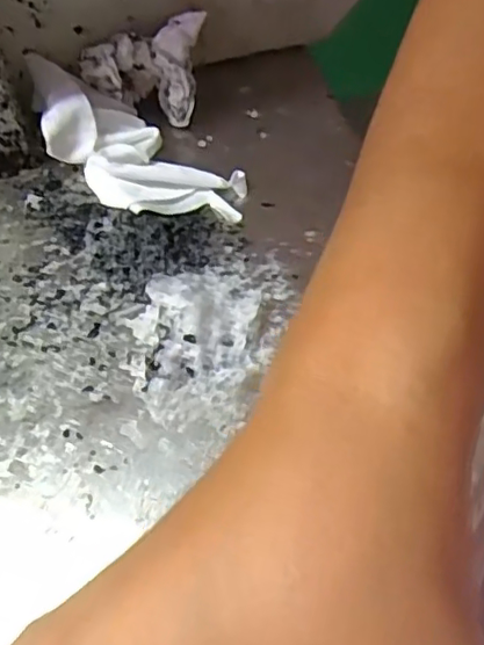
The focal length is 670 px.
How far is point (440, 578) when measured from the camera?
0.313 ft

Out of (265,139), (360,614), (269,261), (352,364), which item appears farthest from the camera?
(265,139)

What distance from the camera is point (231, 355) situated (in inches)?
10.18

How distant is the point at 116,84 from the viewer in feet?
1.06

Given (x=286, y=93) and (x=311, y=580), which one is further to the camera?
(x=286, y=93)

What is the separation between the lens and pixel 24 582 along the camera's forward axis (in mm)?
220

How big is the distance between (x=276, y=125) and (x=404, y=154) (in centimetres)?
19.9

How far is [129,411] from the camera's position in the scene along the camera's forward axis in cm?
25.2

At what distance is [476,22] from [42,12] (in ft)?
0.72

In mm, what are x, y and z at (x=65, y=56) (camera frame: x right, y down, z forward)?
(-87, -131, 339)

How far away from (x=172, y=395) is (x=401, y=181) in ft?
0.45

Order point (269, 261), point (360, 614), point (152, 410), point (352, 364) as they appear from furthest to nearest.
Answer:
point (269, 261) > point (152, 410) > point (352, 364) > point (360, 614)

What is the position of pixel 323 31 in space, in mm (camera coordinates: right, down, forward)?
(44, -158, 369)

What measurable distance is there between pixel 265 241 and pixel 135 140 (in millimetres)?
81

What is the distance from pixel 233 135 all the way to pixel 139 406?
0.512ft

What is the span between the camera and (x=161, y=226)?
0.973 ft

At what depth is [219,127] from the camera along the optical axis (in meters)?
0.34

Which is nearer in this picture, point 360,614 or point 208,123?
point 360,614

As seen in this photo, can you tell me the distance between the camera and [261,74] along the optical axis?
362mm

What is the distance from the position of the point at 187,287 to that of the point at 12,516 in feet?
0.35

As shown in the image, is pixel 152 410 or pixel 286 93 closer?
pixel 152 410

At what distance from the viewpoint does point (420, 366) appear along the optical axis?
4.38 inches

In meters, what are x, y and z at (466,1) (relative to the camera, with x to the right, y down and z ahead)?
(0.060, -0.085, 0.180)
